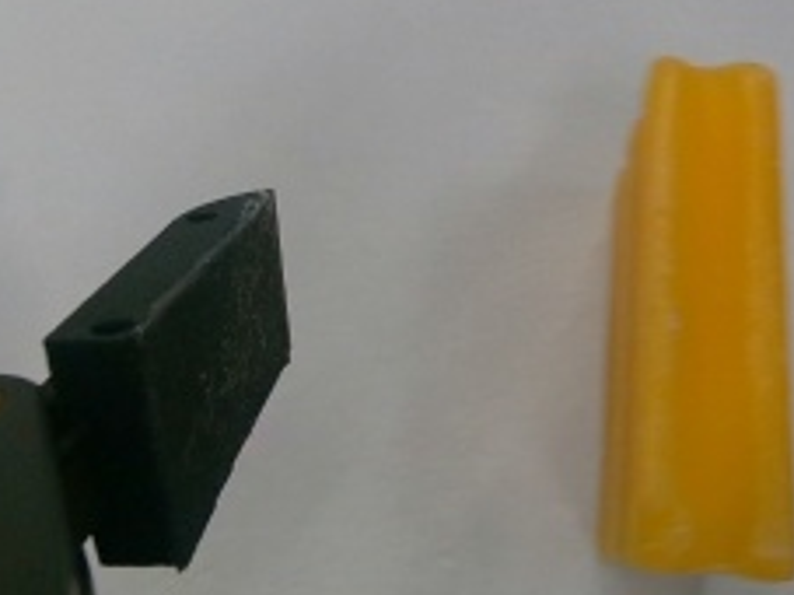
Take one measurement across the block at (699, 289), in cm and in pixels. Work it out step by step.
True size ≈ 10.6 cm
Opposite edges: (699, 68), (699, 572)
Size in pixels = 572 − 68 = 504 px
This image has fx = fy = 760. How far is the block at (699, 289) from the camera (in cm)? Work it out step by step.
Depth = focal length × true size ÷ size in pixels = 760 × 10.6 ÷ 504 = 16.0 cm
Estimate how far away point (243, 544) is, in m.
0.198
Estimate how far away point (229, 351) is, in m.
0.090
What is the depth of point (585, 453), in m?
0.205
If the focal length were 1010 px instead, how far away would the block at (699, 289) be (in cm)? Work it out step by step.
Depth = focal length × true size ÷ size in pixels = 1010 × 10.6 ÷ 504 = 21.2 cm
